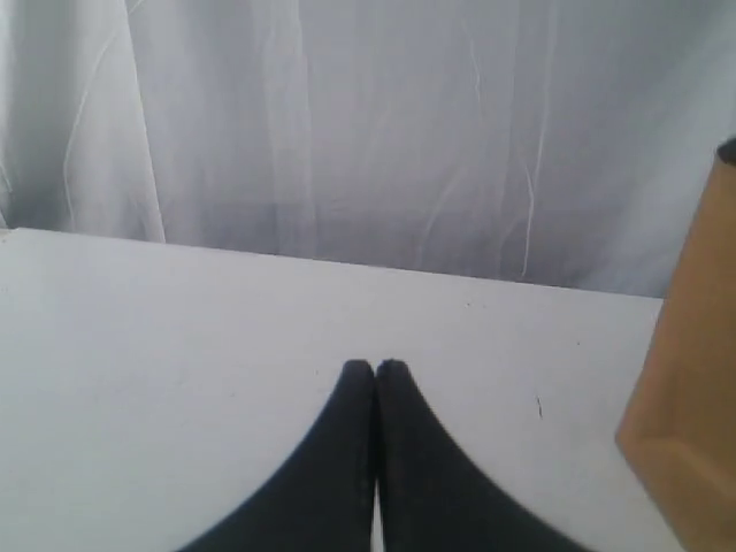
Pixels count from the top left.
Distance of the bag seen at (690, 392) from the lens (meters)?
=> 0.372 metres
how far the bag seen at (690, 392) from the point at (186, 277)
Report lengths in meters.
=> 0.572 metres
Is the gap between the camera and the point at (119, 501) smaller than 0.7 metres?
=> Yes
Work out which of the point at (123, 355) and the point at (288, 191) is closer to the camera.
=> The point at (123, 355)
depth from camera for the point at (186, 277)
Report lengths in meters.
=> 0.730 metres
